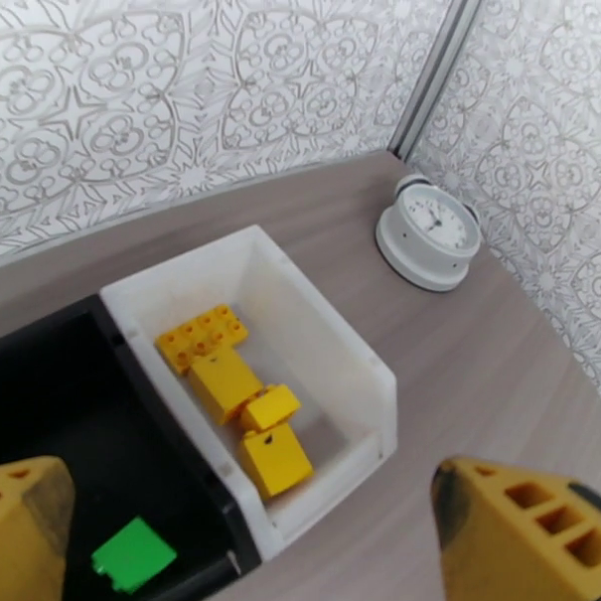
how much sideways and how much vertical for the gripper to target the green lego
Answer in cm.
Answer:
left 6; down 13
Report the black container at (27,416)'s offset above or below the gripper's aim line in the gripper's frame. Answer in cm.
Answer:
down 11
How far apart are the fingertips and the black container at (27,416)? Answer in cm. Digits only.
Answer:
22
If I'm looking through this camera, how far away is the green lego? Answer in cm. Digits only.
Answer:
19
